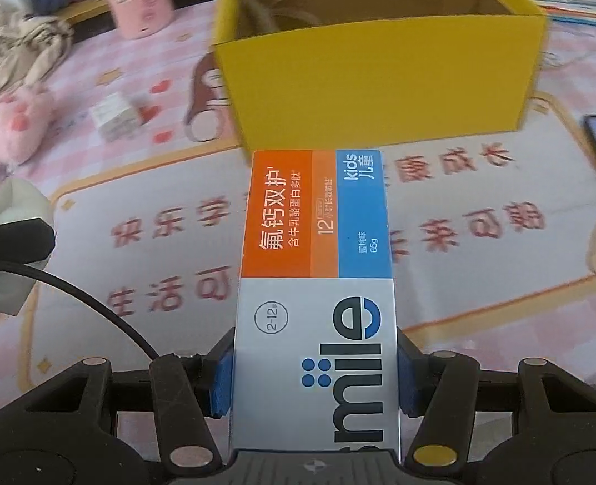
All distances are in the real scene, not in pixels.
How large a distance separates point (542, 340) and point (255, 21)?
0.403m

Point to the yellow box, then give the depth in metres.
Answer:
(382, 67), 0.265 metres

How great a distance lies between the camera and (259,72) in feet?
0.858

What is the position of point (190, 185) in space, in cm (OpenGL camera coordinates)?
(-9.1, 4.8, -34.1)

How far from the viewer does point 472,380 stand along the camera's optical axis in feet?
0.260

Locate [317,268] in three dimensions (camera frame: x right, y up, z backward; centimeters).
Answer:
(0.6, -0.8, -12.8)

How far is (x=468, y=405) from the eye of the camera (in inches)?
2.76

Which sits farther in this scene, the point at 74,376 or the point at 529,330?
the point at 529,330

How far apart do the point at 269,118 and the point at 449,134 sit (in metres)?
0.151

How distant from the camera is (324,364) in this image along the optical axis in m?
0.114

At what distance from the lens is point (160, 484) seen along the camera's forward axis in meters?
0.051

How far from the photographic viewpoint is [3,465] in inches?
1.76

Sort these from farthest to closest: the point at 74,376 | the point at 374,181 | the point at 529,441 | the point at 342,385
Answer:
the point at 374,181 > the point at 342,385 > the point at 74,376 > the point at 529,441

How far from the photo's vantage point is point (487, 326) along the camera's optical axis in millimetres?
244

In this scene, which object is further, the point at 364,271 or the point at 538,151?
the point at 538,151

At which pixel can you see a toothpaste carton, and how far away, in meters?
(318, 290), 0.124 meters

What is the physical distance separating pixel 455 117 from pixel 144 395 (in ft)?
1.013

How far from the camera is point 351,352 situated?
115 millimetres

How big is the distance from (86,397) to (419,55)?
275mm
